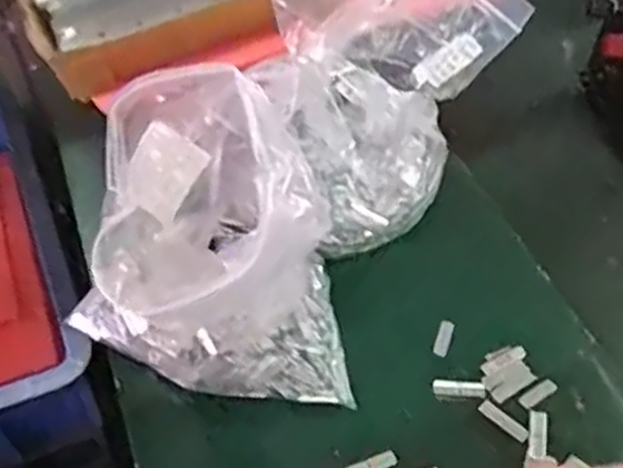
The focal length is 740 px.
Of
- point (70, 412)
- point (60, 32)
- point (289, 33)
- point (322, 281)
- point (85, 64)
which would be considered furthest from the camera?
point (70, 412)

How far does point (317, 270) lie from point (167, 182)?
0.345 ft

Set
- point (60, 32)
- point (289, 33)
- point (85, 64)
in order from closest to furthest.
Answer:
point (289, 33) → point (85, 64) → point (60, 32)

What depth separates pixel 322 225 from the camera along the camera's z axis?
0.375 metres

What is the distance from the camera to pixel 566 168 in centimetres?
58.3

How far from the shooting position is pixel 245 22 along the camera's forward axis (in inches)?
21.45

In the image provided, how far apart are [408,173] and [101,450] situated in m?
0.483

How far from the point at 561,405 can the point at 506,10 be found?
0.808ft

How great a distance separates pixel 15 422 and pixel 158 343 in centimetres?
28.6

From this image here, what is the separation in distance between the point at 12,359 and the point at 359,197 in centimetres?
45.2

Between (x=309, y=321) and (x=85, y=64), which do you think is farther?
(x=85, y=64)

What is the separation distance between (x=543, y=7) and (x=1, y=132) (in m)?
0.632

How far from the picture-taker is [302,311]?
1.435 feet

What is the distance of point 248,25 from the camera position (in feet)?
1.796

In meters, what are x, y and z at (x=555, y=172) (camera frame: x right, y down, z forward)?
(0.192, -0.049, 0.584)

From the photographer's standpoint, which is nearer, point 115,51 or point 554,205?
point 115,51

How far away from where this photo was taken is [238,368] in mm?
420

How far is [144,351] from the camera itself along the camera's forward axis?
0.433 meters

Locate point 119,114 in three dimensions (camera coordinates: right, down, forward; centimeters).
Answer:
(-10.1, -6.3, 38.8)

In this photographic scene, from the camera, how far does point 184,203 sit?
0.434 meters

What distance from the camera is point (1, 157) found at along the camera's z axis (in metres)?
0.915

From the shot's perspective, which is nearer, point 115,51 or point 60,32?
point 115,51

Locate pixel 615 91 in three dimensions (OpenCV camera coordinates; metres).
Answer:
(0.229, -0.107, 0.559)
